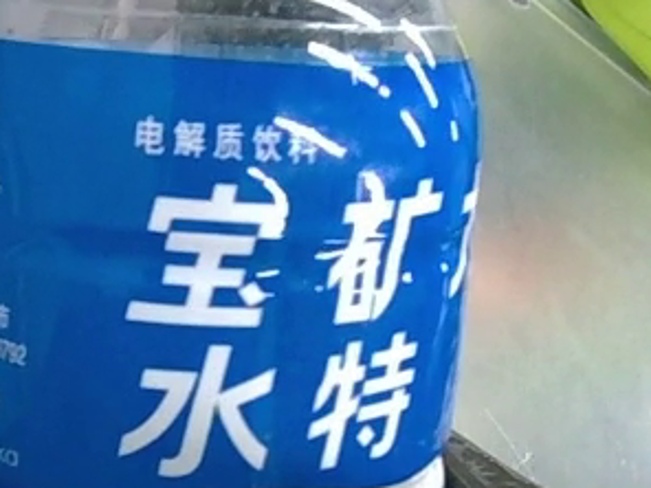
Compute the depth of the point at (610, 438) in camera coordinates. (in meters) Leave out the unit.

0.552

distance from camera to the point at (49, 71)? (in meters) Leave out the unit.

0.080

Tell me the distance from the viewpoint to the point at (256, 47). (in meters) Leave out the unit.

0.082

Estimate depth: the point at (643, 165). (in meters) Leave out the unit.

0.747

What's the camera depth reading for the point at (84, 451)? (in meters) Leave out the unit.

0.082

